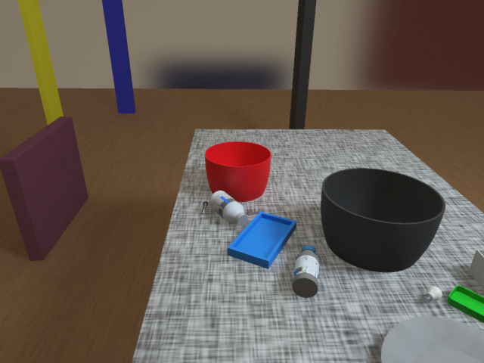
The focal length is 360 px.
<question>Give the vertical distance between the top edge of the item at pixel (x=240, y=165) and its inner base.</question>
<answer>110 mm</answer>
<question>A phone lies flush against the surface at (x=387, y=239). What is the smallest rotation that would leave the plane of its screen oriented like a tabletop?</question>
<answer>86°</answer>
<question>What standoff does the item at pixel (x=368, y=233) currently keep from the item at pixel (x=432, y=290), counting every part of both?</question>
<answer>62 mm</answer>
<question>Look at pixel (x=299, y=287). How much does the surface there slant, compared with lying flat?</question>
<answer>90°</answer>
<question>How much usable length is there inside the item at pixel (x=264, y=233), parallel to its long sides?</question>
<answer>156 mm</answer>
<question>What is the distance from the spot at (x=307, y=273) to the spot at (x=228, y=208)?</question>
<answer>280 mm</answer>
